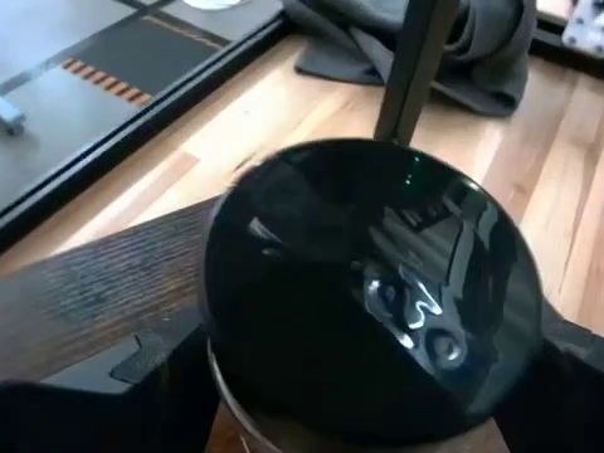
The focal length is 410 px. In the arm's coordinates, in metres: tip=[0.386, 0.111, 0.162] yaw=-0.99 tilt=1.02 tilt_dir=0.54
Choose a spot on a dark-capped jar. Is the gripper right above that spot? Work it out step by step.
Dark-capped jar: at (371, 290)
Where the gripper would land: (342, 301)
Error right in the picture ≈ 0.000 m
Error up in the picture ≈ -0.014 m (measured parallel to the ground, though from here the point appears above the landing spot)
Picture right, in the arm's axes = (cos(yaw), sin(yaw)) = (cos(-0.99), sin(-0.99)) = (0.549, -0.836)
Picture up, in the arm's axes = (-sin(yaw), cos(yaw)) = (0.836, 0.549)
Move = error right * picture right + error up * picture up = 0.000 * (0.549, -0.836) + (-0.014) * (0.836, 0.549) = (-0.012, -0.008) m
Goal = tip + move = (0.386, 0.111) + (-0.012, -0.008) = (0.374, 0.103) m
Distance to move = sqrt((-0.012)^2 + (-0.008)^2) = 0.014 m
Lined up (within 0.02 m)? 0.014 < 0.02, so yes
